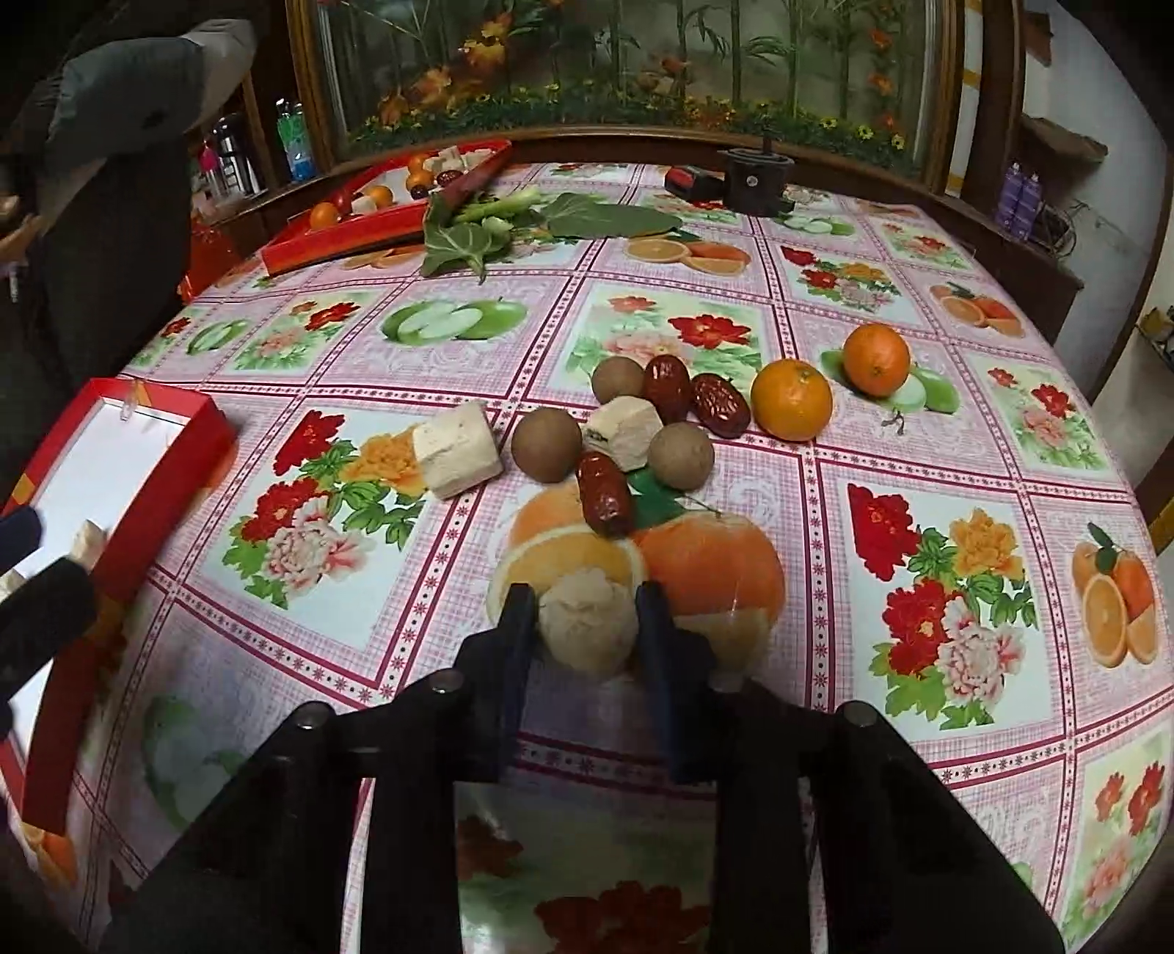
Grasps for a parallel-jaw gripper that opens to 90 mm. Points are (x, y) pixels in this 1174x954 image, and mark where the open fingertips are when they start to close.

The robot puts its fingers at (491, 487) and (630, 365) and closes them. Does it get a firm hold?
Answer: No

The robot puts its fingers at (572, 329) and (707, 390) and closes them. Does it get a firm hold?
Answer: No

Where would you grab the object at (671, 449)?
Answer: [[563, 396], [719, 494]]

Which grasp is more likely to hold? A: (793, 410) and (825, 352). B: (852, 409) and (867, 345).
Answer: B

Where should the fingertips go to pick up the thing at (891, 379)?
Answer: [[806, 346], [930, 411]]

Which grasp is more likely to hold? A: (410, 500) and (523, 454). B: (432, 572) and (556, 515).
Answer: A

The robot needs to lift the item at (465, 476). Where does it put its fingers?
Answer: [[379, 504], [553, 440]]

